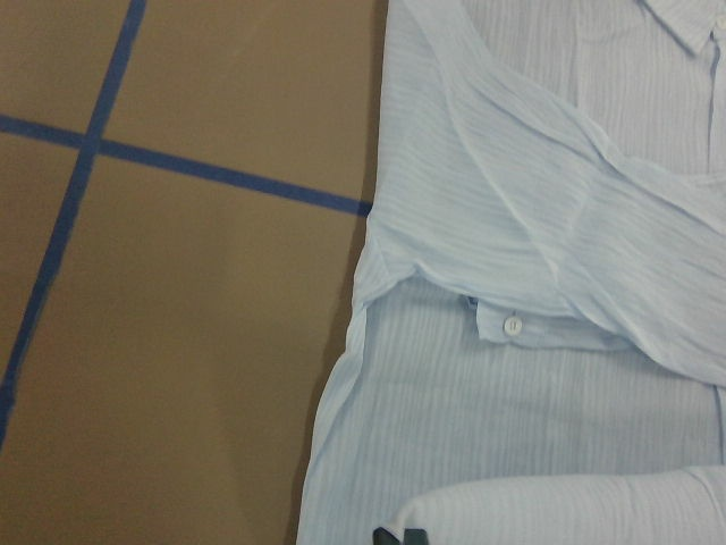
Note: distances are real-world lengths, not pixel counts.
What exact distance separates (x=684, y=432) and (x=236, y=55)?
0.373m

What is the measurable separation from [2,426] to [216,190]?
0.546ft

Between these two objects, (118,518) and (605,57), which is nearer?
(118,518)

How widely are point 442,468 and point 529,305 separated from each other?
11.0 centimetres

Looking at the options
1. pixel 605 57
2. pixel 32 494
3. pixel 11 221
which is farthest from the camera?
pixel 605 57

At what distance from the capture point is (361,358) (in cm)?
30.2

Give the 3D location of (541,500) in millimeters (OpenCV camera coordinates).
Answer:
(71, 90, 210)

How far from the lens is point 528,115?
36.5cm

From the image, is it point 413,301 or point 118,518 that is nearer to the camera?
point 118,518

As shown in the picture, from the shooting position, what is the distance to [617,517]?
0.740 ft

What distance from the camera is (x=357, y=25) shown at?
14.06 inches

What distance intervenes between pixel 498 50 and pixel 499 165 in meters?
0.088

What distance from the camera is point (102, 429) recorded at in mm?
275

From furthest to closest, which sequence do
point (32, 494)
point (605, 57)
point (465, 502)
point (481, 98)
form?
point (605, 57) > point (481, 98) > point (32, 494) > point (465, 502)

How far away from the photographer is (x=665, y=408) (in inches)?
13.23

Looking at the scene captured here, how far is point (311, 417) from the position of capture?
0.296m

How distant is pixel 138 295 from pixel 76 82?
13.6cm

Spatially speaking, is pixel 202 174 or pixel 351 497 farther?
pixel 202 174

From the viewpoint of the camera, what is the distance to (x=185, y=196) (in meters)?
0.310

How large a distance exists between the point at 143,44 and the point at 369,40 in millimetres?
144

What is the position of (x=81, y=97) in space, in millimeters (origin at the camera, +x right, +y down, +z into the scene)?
(-167, -106, 311)

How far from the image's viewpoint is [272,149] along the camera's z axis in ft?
1.071

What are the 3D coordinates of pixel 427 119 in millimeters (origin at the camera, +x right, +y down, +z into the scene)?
(42, -103, 350)
